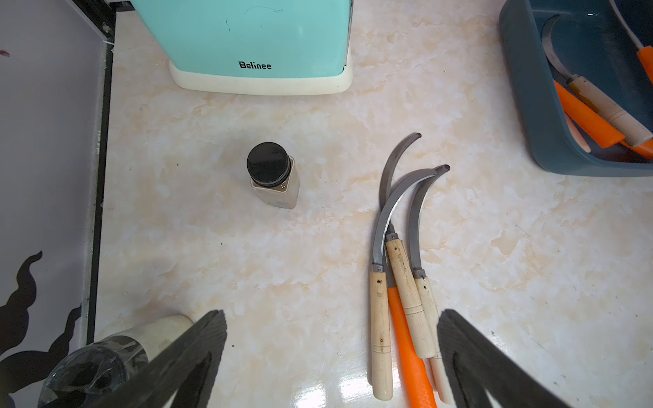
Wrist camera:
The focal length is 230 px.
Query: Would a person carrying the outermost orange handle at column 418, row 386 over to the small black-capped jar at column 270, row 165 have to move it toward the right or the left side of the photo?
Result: Left
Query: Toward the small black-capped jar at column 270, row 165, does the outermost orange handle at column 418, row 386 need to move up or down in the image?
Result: Up
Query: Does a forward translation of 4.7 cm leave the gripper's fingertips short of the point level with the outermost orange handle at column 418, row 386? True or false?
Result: True
